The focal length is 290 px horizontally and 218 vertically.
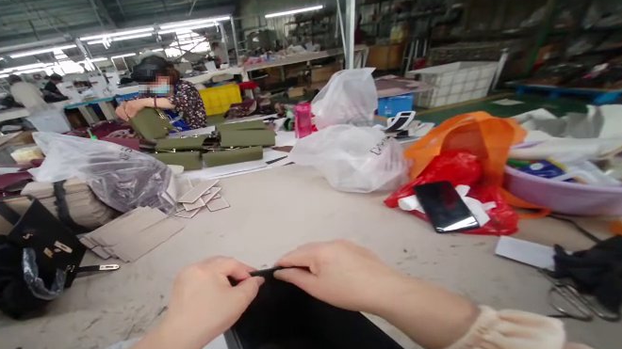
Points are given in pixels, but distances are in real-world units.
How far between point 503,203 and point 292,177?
525mm

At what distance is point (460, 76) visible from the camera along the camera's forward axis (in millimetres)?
4081

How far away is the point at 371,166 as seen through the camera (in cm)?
81.0

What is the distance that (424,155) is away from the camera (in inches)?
31.75

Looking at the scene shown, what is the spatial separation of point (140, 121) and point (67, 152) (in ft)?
2.951

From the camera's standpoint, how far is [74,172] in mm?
615

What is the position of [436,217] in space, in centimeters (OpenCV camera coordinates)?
(26.0, 13.0, 71.4)

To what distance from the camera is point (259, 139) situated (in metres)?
1.290

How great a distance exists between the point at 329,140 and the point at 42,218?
805 millimetres

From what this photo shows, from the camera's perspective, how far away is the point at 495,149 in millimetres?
768

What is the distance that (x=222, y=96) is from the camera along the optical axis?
16.566 ft

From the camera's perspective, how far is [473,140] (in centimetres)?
95.6

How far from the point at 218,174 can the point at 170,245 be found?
19.37 inches

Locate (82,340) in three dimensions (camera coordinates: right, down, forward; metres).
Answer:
(-0.389, 0.379, 0.379)

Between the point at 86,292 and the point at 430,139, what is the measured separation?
2.983ft

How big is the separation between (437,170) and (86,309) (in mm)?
875

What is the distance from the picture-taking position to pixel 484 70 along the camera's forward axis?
4327 mm

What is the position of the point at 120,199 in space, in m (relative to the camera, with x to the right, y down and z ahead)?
(-0.526, 0.086, 0.708)
